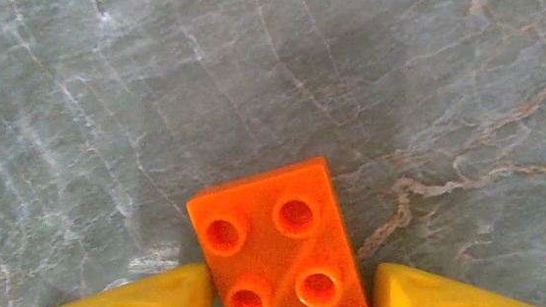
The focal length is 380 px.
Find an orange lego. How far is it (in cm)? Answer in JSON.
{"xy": [271, 232], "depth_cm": 8.2}
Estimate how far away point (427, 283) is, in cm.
7.7
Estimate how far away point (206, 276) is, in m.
0.083
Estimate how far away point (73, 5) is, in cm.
8.9
